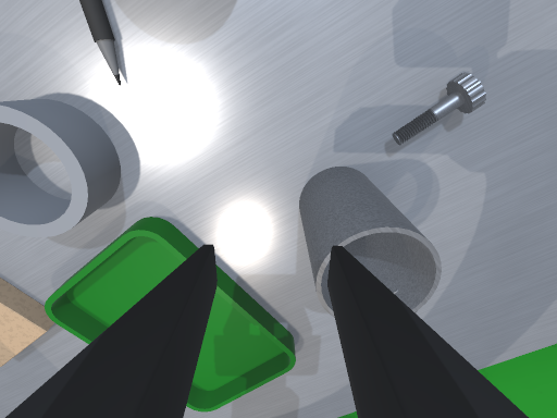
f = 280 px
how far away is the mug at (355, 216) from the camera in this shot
160mm, roughly.

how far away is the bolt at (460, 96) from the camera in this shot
204mm, roughly.

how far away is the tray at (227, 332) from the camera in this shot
325mm, roughly.

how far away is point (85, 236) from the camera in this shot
270mm, roughly.

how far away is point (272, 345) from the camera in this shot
336mm, roughly.

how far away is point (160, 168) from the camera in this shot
243mm, roughly.

